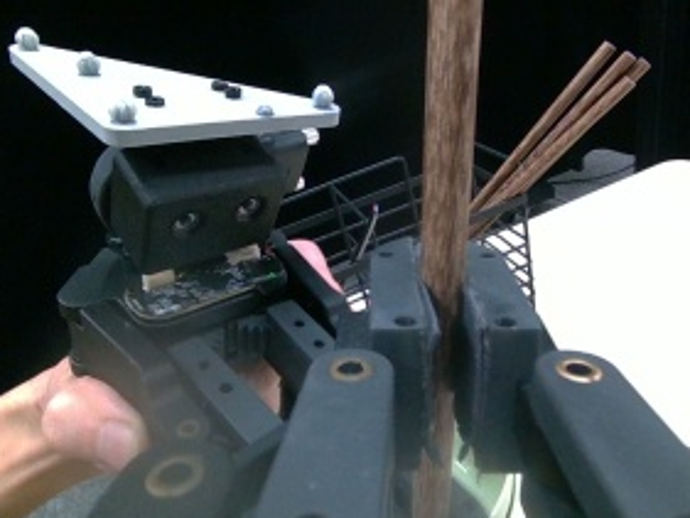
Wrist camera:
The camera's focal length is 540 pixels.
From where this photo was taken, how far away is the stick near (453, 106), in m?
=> about 0.083 m
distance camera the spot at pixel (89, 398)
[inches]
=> about 5.9 in
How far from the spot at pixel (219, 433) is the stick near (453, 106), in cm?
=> about 9.9 cm
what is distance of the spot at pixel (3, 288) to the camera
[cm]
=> about 115.1 cm
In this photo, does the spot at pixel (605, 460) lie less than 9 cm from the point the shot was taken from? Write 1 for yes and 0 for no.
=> 1
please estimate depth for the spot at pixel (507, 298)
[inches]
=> about 3.3 in
